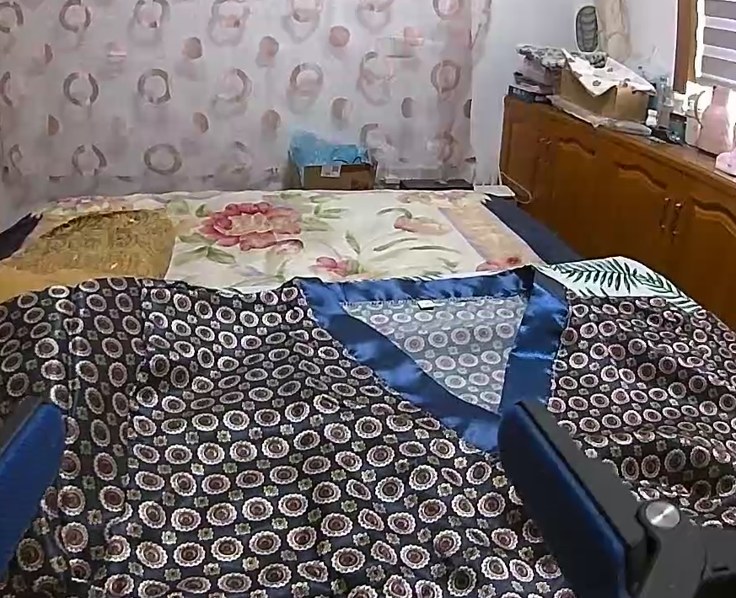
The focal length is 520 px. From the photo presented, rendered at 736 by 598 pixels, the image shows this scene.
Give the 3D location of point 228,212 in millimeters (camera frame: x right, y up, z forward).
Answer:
(-390, 241, 1402)

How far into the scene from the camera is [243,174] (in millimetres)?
2139

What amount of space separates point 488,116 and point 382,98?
546mm

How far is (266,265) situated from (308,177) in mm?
975

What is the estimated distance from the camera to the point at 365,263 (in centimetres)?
119.1

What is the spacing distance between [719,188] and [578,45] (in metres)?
1.381

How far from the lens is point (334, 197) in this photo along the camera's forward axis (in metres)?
1.554

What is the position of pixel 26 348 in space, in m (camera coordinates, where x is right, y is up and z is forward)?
(-0.198, -0.033, 0.257)

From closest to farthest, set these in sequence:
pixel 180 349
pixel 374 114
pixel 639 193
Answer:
pixel 180 349
pixel 639 193
pixel 374 114

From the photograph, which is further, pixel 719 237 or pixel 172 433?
pixel 719 237

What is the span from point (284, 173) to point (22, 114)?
3.919 ft

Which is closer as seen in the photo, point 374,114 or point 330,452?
point 330,452

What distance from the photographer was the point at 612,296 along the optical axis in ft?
1.619

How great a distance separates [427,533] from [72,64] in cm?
217.3

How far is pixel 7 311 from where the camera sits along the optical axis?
0.282m

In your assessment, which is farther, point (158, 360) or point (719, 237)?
point (719, 237)

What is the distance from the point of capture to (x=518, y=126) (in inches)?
88.53

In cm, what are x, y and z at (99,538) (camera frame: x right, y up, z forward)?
(-12.6, -12.3, 21.2)

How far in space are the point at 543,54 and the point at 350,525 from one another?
2.217 m

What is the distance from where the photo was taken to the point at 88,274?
0.359m

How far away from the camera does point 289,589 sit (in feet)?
0.716

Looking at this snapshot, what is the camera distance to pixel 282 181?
7.208 feet

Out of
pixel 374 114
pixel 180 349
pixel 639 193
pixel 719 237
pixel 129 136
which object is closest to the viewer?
pixel 180 349
